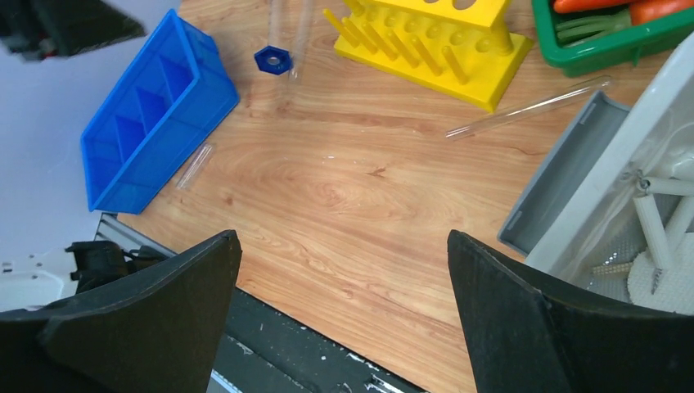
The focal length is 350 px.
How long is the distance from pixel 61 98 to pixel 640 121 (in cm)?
87.5

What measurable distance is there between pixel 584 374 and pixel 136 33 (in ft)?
1.388

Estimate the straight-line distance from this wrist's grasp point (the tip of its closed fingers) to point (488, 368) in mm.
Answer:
75

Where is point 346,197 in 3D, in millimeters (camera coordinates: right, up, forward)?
(4, -4, 435)

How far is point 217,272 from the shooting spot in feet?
0.394

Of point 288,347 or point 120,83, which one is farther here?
point 120,83

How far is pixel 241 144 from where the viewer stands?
0.562 m

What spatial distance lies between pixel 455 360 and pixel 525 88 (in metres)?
0.272

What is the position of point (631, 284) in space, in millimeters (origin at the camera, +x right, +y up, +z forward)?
(215, -67, 259)

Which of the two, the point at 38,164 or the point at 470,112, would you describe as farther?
the point at 38,164

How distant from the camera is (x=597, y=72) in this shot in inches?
12.21

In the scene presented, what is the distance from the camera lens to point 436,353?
34.3 centimetres

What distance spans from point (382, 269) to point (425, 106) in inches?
7.48

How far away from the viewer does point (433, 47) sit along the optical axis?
0.389 m

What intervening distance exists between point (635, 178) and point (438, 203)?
0.571ft

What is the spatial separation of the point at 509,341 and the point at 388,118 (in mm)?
357

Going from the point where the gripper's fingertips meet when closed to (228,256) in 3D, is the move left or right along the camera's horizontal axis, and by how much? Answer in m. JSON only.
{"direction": "left", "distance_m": 0.037}

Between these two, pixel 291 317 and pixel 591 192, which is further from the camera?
pixel 291 317

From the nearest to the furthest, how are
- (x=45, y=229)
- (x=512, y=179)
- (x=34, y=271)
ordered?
(x=512, y=179) → (x=34, y=271) → (x=45, y=229)

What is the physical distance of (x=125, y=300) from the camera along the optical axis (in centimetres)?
7.4

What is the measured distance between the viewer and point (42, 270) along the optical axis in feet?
1.445

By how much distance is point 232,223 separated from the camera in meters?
0.541

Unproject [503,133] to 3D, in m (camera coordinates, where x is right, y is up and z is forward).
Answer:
(0.159, 0.061, 0.346)

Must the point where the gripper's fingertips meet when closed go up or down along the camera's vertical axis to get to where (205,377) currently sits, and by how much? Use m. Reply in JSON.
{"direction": "down", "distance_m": 0.041}

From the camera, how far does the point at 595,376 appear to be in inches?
2.40

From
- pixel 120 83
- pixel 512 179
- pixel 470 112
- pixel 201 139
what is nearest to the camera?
pixel 512 179

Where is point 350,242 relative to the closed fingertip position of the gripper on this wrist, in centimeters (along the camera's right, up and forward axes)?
(1.4, -3.9, 27.1)
